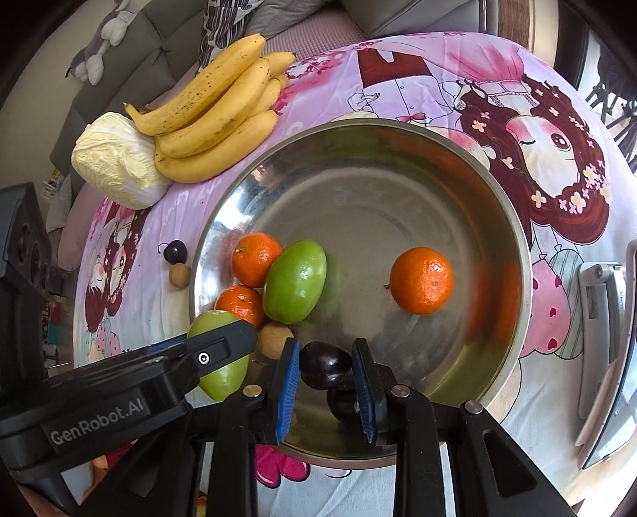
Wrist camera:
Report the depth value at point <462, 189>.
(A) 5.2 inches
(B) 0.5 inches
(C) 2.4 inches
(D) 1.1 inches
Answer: A
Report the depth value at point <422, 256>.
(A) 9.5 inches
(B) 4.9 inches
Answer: B
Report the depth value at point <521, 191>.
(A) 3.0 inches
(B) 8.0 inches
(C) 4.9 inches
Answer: C
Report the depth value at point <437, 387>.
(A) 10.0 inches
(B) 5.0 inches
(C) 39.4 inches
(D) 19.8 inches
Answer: B
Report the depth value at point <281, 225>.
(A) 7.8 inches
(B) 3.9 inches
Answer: A
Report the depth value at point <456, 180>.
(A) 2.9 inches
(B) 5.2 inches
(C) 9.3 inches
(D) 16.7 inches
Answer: B
